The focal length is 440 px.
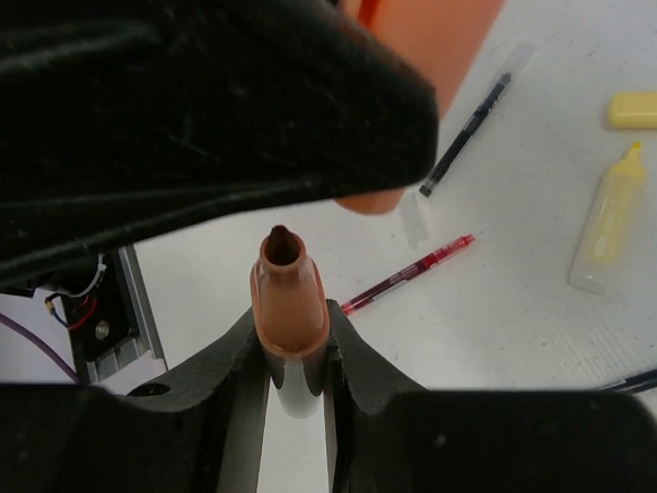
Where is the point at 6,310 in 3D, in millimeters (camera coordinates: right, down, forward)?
(-414, 82, 549)

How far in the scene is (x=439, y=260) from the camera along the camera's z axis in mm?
330

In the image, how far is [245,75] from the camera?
4.8 centimetres

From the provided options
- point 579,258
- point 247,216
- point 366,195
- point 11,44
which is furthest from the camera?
point 247,216

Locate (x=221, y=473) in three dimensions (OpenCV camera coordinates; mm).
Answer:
(-15, 31, 59)

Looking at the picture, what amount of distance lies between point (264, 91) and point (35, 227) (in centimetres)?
3.7

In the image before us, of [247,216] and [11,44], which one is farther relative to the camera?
[247,216]

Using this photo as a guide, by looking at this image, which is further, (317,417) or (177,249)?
(177,249)

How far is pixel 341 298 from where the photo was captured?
14.15 inches

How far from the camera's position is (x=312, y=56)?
1.84 inches

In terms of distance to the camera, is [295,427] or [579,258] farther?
[295,427]

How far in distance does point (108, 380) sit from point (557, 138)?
0.460 meters

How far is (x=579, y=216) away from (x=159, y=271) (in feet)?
1.241

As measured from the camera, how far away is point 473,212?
0.335m

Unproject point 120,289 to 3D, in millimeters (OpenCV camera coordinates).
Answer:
(-220, 45, 458)

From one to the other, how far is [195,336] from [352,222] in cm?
18.2

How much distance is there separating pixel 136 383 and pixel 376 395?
1.368 feet

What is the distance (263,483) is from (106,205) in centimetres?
34.4

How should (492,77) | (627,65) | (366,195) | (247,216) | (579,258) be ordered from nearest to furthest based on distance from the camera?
1. (366,195)
2. (579,258)
3. (627,65)
4. (492,77)
5. (247,216)

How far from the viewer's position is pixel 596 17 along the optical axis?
0.337 metres

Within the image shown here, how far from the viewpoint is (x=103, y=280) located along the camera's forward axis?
470mm

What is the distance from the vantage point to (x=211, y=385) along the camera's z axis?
77 millimetres

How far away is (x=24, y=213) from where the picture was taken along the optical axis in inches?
2.33
